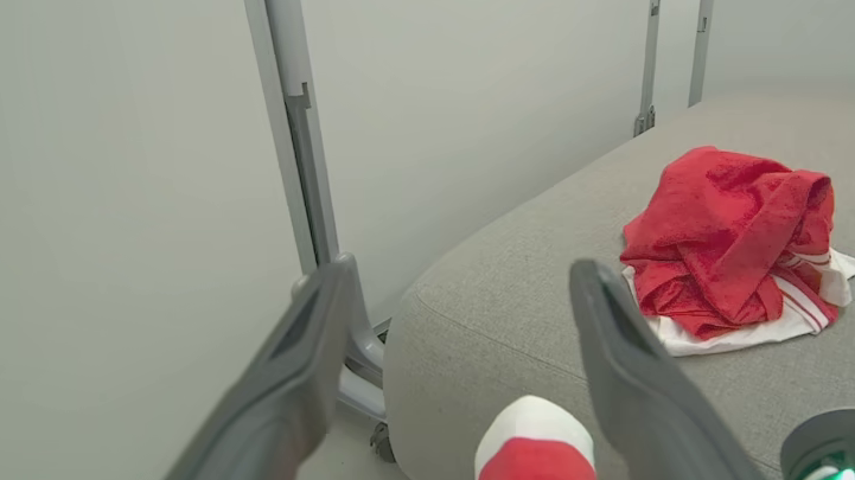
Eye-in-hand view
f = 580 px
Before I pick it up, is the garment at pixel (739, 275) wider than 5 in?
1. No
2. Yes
2.
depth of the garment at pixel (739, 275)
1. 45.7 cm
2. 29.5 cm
1.
